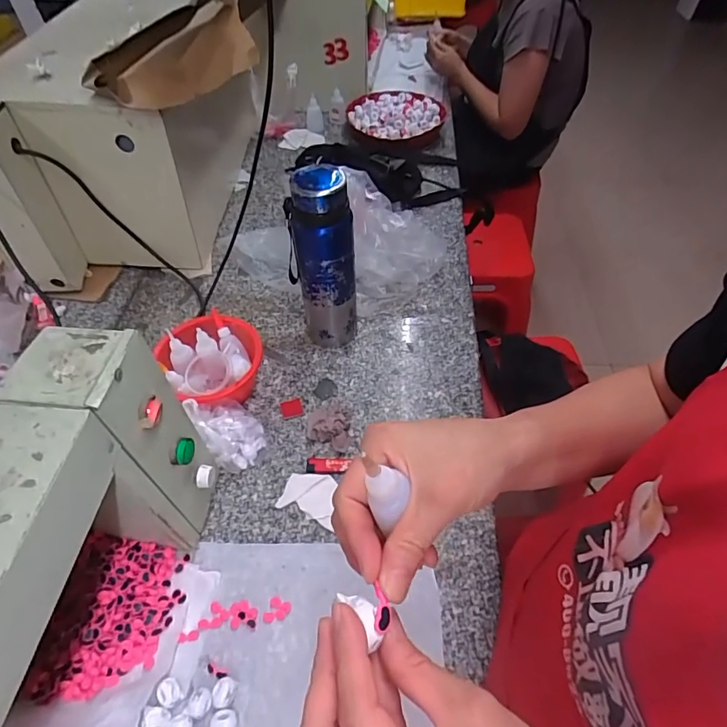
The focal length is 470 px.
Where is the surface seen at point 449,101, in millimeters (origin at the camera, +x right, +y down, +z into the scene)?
(238, -725, 1308)

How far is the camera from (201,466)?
1.773 ft

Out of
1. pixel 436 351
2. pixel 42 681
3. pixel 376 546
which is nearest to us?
pixel 376 546

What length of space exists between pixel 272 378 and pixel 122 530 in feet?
0.933

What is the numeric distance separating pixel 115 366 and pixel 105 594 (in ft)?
0.920

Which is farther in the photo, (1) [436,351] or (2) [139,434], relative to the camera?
(1) [436,351]

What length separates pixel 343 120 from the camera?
120.1 cm

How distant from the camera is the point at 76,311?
81.6 centimetres

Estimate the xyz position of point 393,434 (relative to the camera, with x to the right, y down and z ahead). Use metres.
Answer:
(0.016, 0.039, 0.258)

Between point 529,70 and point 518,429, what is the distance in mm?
1156

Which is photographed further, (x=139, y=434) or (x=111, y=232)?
(x=111, y=232)

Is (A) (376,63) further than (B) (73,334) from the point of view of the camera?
Yes

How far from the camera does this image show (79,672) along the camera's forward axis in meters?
0.461

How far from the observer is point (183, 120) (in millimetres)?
1024

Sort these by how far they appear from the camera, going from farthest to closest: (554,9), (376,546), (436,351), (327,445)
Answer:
(554,9) > (436,351) > (327,445) > (376,546)

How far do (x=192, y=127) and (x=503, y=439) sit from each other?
1084 millimetres

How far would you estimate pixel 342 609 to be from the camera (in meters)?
0.209

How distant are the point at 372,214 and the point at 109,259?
0.481 m

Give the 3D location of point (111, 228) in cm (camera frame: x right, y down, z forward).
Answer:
(-42.7, -22.9, 80.3)

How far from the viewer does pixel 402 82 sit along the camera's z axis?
4.349 ft

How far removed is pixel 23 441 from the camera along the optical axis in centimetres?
33.2

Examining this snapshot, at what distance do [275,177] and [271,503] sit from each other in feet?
2.477

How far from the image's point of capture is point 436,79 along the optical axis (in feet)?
4.367
